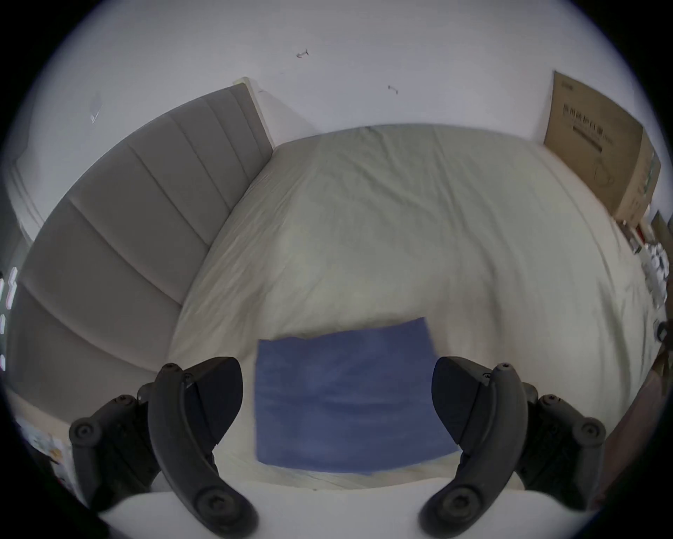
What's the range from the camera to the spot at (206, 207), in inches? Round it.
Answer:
17in
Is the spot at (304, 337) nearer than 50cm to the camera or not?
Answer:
Yes
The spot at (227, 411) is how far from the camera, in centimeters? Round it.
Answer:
7cm
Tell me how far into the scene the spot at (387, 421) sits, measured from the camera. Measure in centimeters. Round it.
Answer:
18cm
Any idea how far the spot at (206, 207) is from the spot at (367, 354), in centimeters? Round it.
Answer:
50cm
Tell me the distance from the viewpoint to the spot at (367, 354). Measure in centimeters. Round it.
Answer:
22cm
